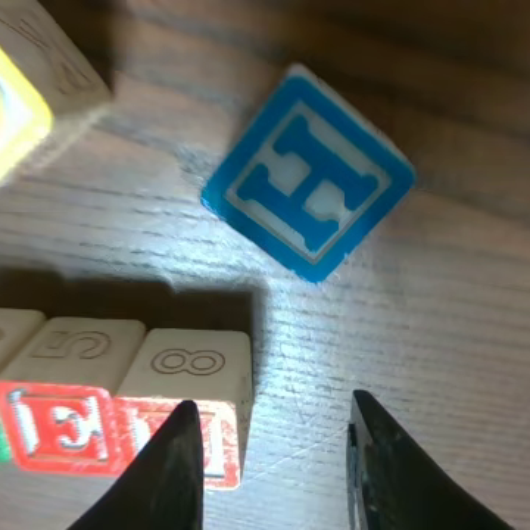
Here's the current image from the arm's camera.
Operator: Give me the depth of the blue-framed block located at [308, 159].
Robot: 0.087m
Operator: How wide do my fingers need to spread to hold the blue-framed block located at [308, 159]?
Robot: 0.029m
